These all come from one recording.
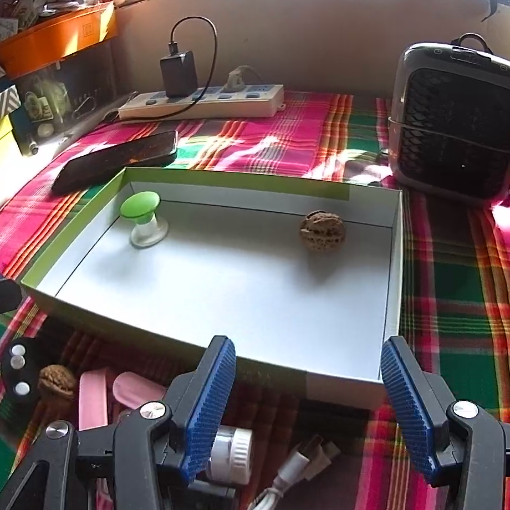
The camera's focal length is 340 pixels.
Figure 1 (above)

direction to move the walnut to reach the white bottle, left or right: left
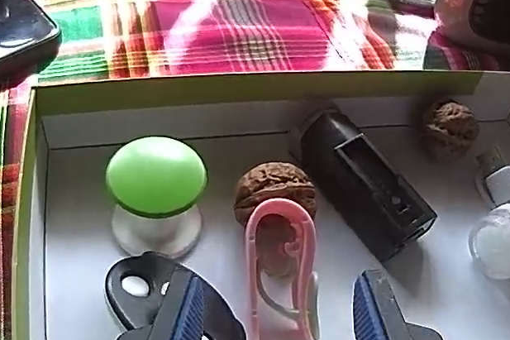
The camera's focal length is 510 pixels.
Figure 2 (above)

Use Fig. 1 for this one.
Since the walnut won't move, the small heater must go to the left in the image to meet it.
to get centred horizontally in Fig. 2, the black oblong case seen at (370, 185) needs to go left.
